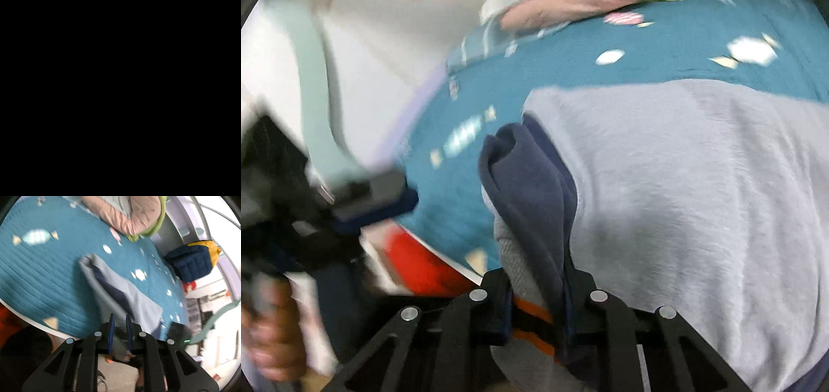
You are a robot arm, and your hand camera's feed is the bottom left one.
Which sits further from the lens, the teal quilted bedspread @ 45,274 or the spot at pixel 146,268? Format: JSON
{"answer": "spot at pixel 146,268"}

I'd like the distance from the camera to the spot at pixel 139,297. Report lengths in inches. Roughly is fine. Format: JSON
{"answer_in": 15}

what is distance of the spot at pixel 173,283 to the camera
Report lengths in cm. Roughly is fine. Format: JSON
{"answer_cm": 114}

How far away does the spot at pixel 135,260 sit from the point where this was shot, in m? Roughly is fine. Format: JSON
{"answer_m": 0.53}

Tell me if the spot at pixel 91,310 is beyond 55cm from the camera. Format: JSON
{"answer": false}

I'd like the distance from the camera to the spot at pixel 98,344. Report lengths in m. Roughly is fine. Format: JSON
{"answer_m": 0.07}

